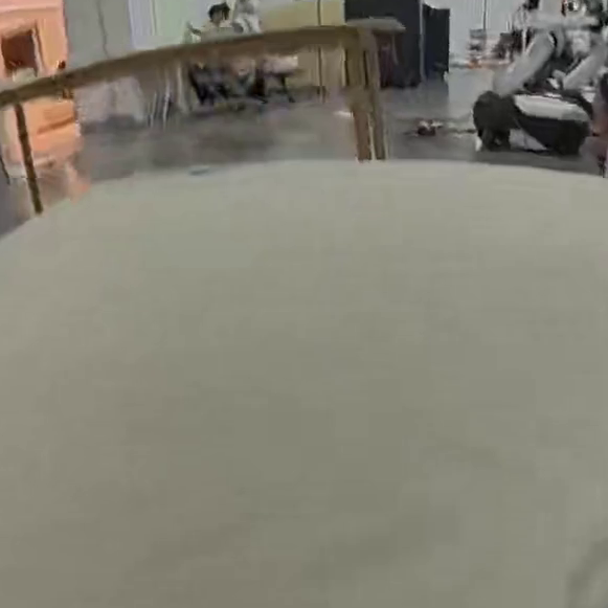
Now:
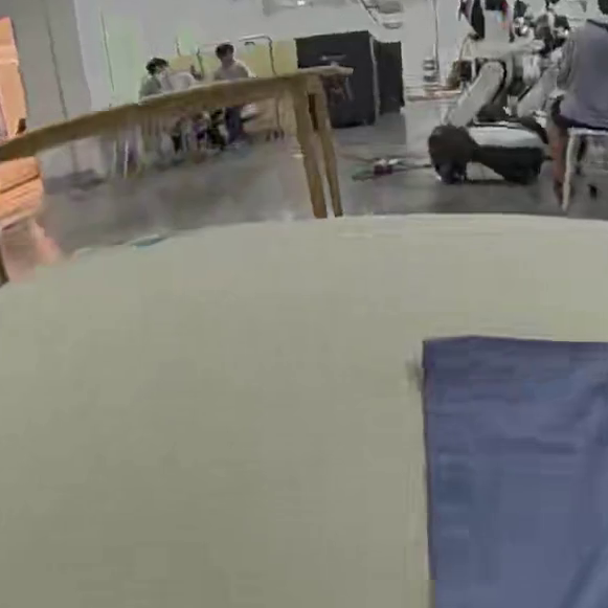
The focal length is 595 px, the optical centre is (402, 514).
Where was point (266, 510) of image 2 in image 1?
[337, 397]
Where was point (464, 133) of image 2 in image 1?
[509, 101]
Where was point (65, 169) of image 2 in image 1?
[103, 113]
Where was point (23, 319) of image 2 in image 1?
[76, 236]
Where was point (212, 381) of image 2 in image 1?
[277, 291]
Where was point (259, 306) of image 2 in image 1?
[318, 232]
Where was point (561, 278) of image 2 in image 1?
out of view
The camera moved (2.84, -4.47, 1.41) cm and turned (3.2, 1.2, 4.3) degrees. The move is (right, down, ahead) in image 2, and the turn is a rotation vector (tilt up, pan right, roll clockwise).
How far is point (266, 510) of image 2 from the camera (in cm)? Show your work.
Match in image 1: (337, 397)
Lens distortion: small
With the camera's turn undone = (337, 397) rotated by (-3.2, -1.2, -4.3) degrees = (318, 436)
Shift in y = 436 - 510 = -74 px
Pixels from centre = 436 - 514 = -78 px
Depth = (focal length * move down - pixels from centre * move ahead) / shift = (595 * (-4.47) - (-78) * 1.41) / (-74) = (-2659.65 - (-109.98)) / (-74) = -2549.67 / (-74) = 34.5 cm
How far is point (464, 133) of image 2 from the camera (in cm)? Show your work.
Match in image 1: (509, 101)
Lens distortion: too large to triangulate
Estimated depth ~ 304.7 cm
